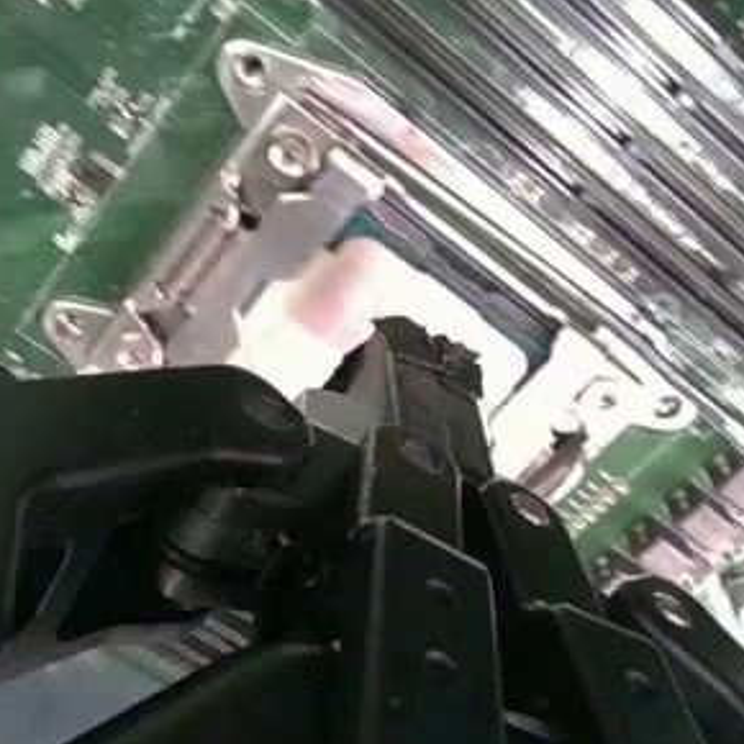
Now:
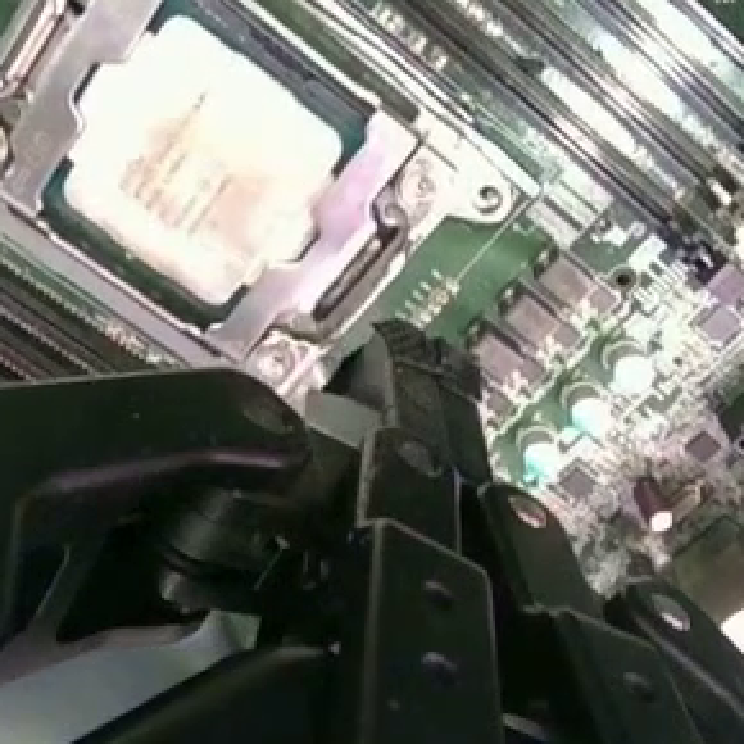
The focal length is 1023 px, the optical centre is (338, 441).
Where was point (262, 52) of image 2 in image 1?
[445, 268]
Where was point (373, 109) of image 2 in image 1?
[559, 324]
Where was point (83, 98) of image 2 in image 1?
[250, 313]
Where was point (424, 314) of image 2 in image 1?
[588, 513]
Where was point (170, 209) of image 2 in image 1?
hidden
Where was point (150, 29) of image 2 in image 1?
[327, 247]
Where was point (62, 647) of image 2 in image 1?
on the gripper
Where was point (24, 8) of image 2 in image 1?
[189, 221]
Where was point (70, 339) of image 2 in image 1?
hidden
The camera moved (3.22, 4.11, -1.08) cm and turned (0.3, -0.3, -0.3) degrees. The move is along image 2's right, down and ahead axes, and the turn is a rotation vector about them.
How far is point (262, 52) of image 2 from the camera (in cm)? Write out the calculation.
In image 1: (445, 268)
Lens distortion: small
With the camera's turn undone = (445, 268) rotated by (-0.3, 0.3, 0.3) degrees = (451, 274)
Parallax in y = 274 - 52 = 222 px
Pixels from centre = 274 - 441 = -167 px
Depth = (focal length * move down - pixels from centre * move ahead) / parallax = (1023 * 4.11 - (-167) * (-1.08)) / 222 = (4204.53 - 180.36) / 222 = 4024.17 / 222 = 18.1 cm
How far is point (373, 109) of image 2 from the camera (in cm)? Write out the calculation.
In image 1: (559, 324)
Lens distortion: small
With the camera's turn undone = (559, 324) rotated by (-0.3, 0.3, 0.3) degrees = (565, 330)
Parallax in y = 330 - 109 = 221 px
Pixels from centre = 330 - 441 = -111 px
Depth = (focal length * move down - pixels from centre * move ahead) / parallax = (1023 * 4.11 - (-111) * (-1.08)) / 221 = (4204.53 - 119.88) / 221 = 4084.65 / 221 = 18.5 cm
